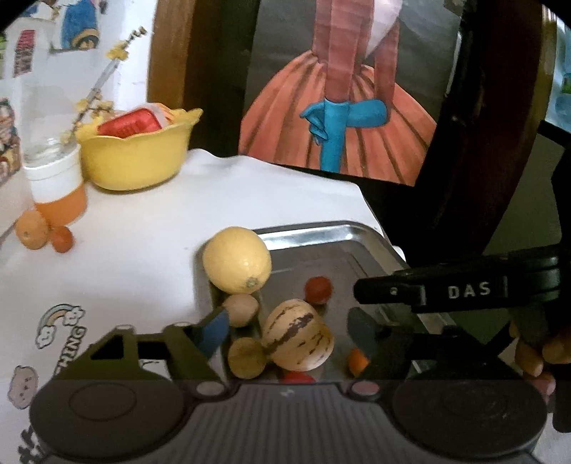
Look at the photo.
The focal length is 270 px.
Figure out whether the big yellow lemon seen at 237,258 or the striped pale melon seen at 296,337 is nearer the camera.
the striped pale melon
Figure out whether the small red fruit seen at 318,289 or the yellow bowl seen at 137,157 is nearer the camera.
the small red fruit
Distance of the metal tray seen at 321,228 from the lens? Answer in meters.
0.299 m
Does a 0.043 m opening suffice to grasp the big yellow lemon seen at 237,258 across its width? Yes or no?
no
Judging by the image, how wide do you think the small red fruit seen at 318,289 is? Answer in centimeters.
2.4 cm
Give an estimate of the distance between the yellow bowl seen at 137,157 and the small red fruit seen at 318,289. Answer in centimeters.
27.5 cm
